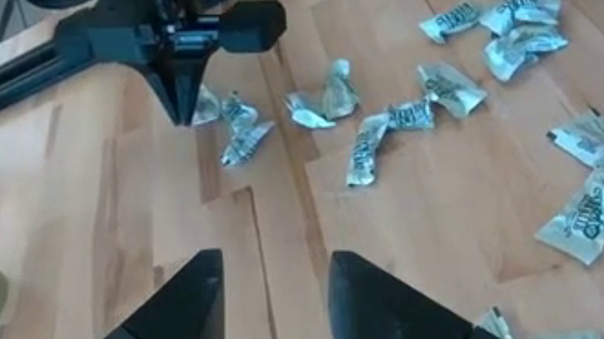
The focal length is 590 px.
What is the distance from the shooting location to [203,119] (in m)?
0.525

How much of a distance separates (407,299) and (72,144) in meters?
0.554

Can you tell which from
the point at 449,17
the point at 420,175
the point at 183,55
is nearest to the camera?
the point at 420,175

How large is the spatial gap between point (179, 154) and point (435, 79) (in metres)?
0.219

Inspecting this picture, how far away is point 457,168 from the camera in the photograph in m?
0.400

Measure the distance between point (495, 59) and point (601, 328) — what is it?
0.658 feet

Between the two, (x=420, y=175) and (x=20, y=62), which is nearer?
(x=420, y=175)

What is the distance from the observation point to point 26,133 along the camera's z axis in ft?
2.052

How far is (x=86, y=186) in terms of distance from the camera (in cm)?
52.7

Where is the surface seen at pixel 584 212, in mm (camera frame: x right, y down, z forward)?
(153, 24, 345)

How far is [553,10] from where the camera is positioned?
44.2 cm

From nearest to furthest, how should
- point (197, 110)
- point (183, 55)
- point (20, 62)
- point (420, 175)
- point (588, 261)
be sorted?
1. point (588, 261)
2. point (420, 175)
3. point (183, 55)
4. point (197, 110)
5. point (20, 62)

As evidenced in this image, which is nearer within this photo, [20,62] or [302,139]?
[302,139]

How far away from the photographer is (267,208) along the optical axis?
1.427 feet

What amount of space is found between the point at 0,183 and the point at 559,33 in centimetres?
52.5

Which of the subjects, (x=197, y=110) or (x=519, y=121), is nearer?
(x=519, y=121)

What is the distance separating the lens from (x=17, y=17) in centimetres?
306.6

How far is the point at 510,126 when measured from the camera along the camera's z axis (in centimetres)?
40.7

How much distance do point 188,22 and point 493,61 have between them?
8.68 inches

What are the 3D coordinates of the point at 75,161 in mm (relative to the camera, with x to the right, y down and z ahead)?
(-223, -8, 558)

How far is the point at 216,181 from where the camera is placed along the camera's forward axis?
0.472 m

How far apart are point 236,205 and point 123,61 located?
0.452 ft

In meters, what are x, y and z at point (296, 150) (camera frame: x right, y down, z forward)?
(-0.006, -0.015, 0.462)
